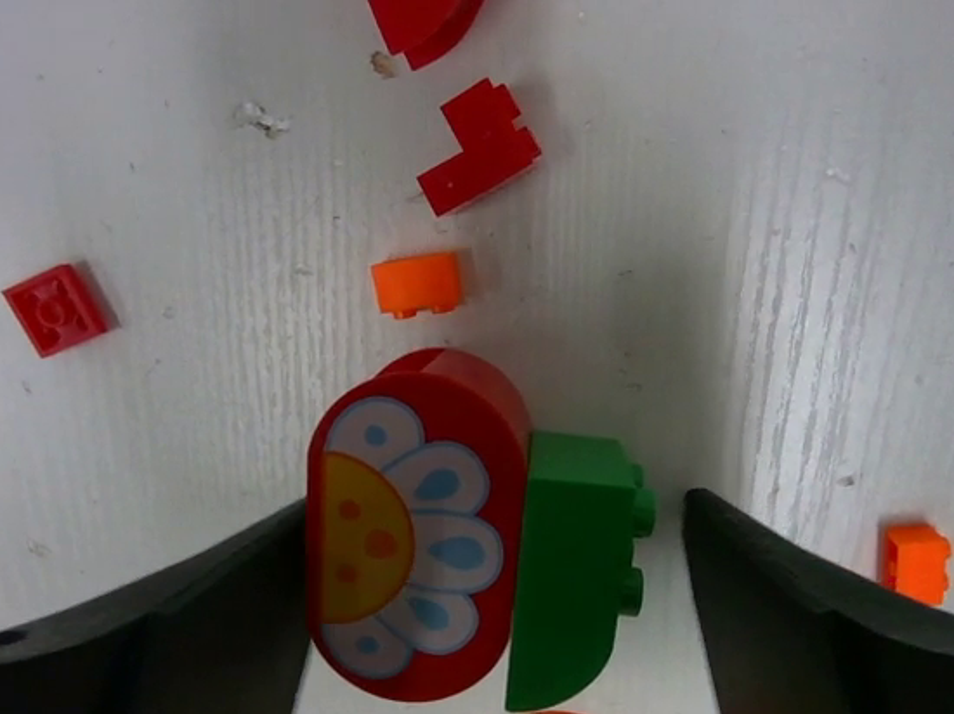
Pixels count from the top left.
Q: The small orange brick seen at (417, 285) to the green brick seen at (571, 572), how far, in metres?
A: I'd say 0.063 m.
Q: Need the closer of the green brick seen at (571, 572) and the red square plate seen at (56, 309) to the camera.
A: It's the green brick.
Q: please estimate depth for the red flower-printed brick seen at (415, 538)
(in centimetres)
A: Around 12.1 cm.
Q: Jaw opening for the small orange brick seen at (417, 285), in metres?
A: Somewhere near 0.011 m.
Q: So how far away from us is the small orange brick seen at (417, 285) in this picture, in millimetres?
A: That's 135 mm.
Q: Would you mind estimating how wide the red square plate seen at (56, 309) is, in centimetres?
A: Around 1.7 cm, I'd say.
